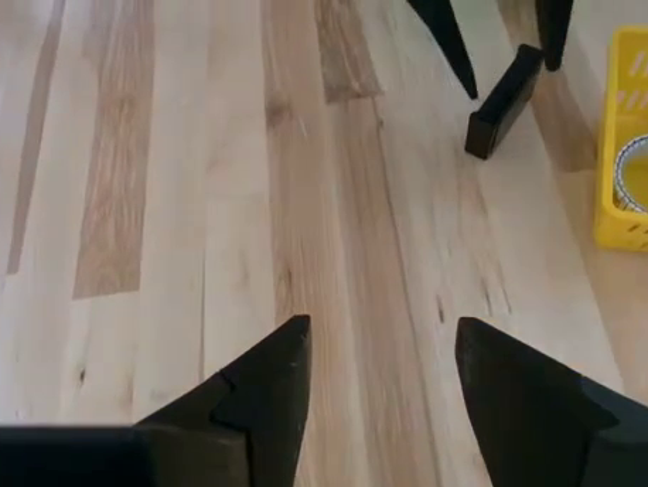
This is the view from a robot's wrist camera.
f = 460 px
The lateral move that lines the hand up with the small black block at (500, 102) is 0.078 metres to the right.
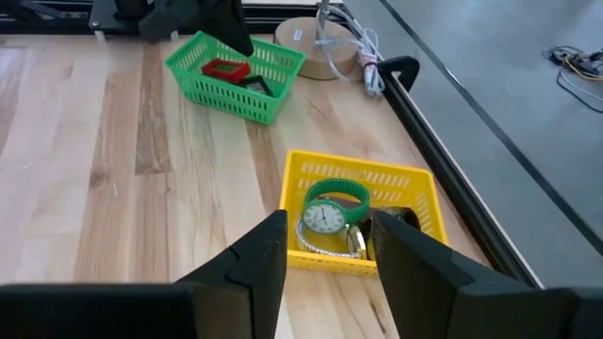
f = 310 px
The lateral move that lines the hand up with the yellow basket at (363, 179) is 0.055 metres to the right.
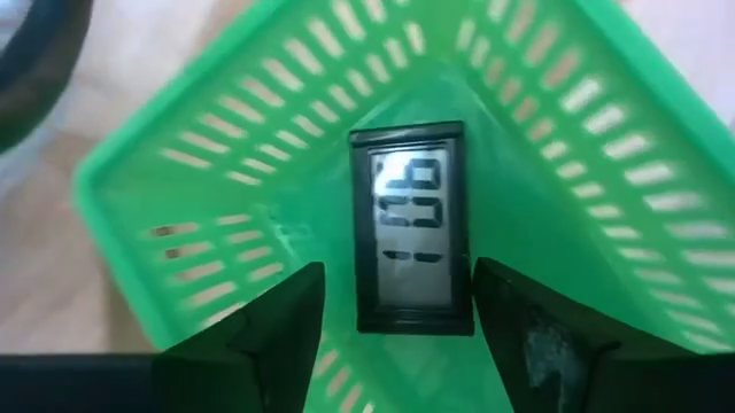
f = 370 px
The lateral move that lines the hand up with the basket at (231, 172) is 0.052 metres to the left.
